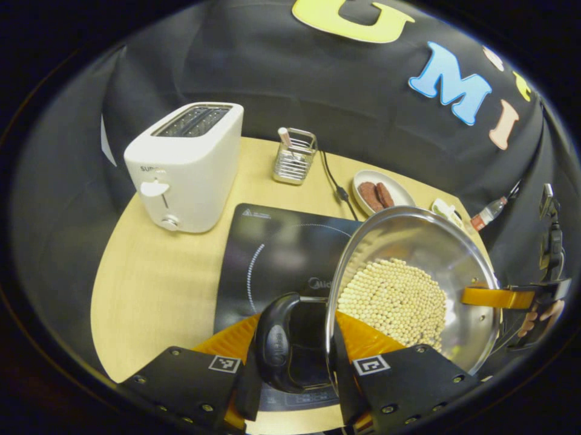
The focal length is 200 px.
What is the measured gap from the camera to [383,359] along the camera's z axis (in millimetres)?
56

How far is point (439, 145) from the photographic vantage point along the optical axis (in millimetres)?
535

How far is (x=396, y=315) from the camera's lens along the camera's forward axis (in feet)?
0.540

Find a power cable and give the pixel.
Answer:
(333, 180)

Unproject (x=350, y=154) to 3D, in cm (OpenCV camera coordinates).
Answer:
(20.1, -24.4, 60.7)

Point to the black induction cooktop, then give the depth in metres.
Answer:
(276, 254), 0.267 metres

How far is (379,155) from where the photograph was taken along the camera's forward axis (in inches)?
23.76

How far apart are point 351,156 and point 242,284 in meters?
0.579

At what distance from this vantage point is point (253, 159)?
1.565ft

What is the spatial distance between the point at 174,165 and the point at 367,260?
0.810 feet

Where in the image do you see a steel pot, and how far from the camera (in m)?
(409,233), 0.201 m

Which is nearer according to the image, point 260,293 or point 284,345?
point 284,345

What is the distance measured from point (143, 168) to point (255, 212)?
18.5 centimetres

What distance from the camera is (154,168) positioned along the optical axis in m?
0.176

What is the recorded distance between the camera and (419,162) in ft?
2.010

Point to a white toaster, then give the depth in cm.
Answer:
[184, 169], 18.8 cm

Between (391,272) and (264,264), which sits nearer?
(391,272)

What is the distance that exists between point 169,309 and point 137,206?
23.8 cm

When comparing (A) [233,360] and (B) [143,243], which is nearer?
(A) [233,360]

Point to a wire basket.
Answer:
[293,157]

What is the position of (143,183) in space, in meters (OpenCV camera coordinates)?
(-0.185, -0.050, 0.189)

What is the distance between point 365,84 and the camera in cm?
39.0
